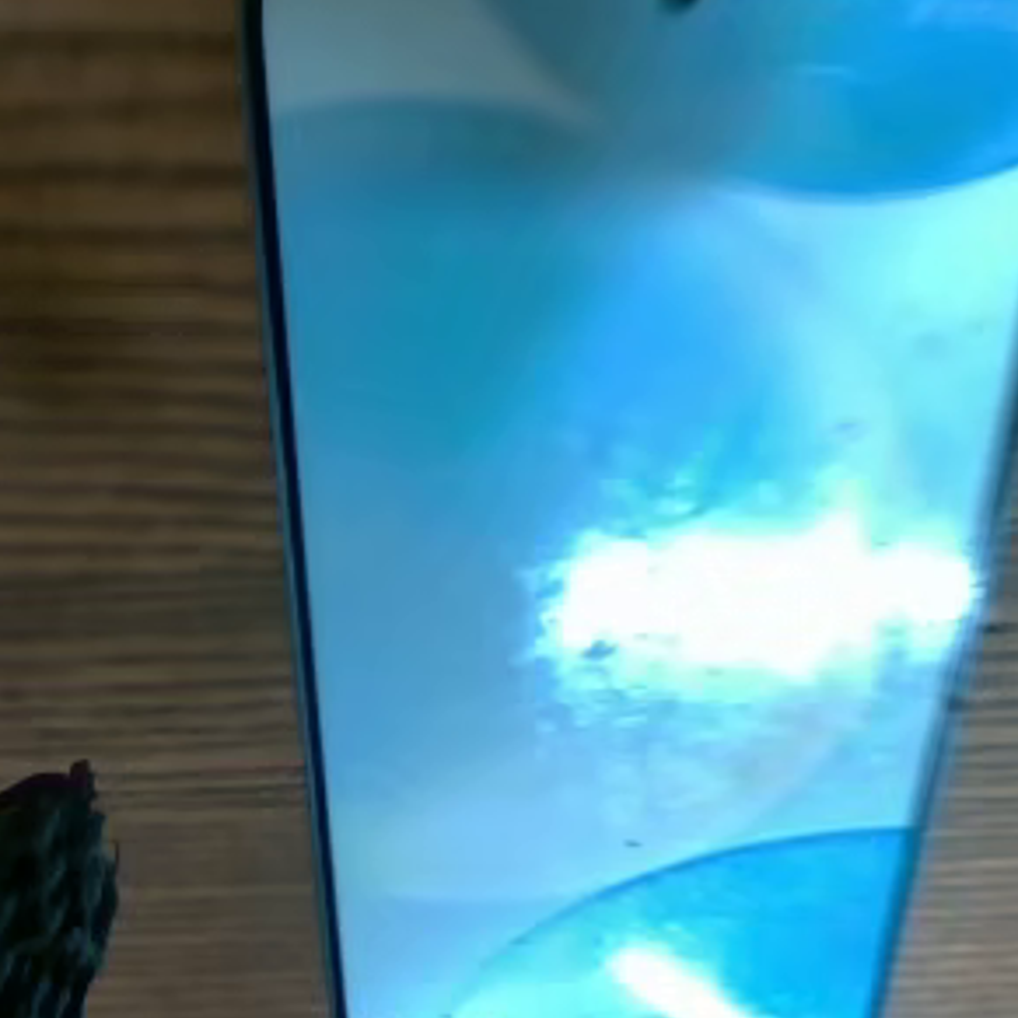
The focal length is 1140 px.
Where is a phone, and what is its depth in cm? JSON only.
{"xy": [666, 145], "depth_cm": 10.8}
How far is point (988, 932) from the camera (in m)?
0.16
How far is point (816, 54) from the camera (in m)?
0.10
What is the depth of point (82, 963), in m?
0.10
